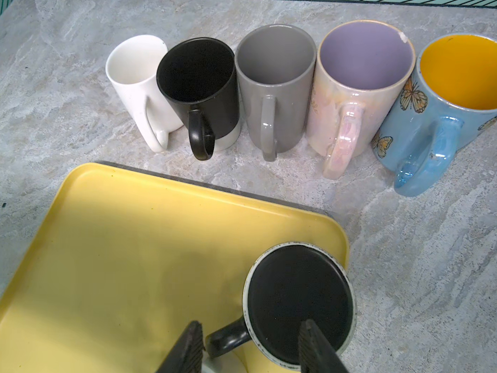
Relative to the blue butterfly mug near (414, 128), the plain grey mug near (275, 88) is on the left in the image.
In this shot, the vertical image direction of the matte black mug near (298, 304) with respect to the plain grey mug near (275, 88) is down.
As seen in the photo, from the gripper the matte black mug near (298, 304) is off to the right.
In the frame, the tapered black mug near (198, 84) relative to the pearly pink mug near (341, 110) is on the left.
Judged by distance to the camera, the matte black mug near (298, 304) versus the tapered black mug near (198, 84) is closer.
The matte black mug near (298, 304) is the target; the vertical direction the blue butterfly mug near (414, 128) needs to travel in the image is down.
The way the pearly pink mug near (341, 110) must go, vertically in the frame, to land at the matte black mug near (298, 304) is down.
